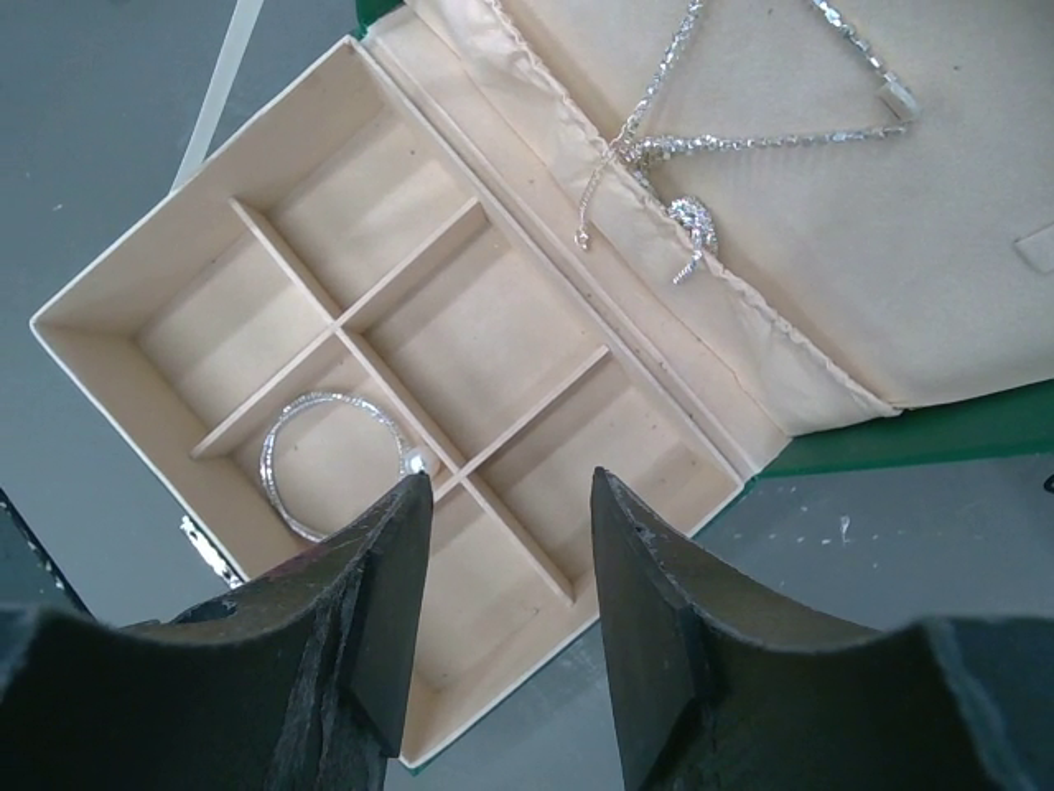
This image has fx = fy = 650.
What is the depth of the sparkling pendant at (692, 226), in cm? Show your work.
Real span: about 2.2 cm
Edge pixels: (690, 196), (695, 268)
Apparent span = sqrt((695 - 690)^2 + (268 - 196)^2) = 72 px
Distance from the camera = focal length * real span / apparent span = 650 * 2.2 / 72 = 19.9 cm
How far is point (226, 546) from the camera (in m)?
0.246
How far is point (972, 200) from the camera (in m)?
0.141
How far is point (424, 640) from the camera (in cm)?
29.9
